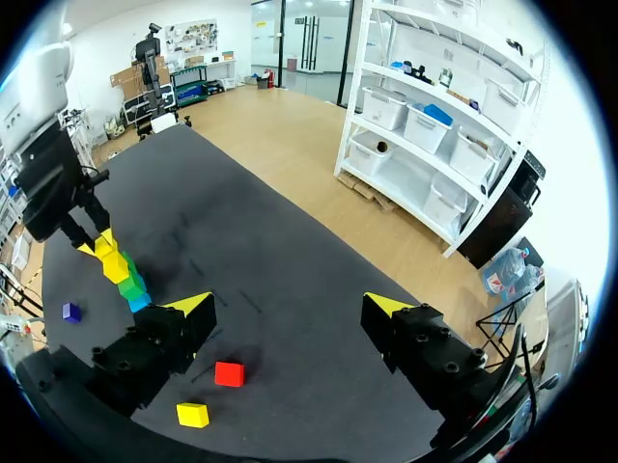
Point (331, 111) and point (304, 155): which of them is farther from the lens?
point (331, 111)
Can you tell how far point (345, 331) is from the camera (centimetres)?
about 25.3 cm
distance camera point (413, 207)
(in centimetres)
about 125.2 cm
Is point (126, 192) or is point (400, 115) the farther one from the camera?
point (400, 115)
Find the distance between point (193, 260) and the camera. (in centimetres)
about 30.7 cm
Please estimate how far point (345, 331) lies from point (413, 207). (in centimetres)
about 127.7 cm
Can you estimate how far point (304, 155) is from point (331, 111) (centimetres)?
about 140.0 cm
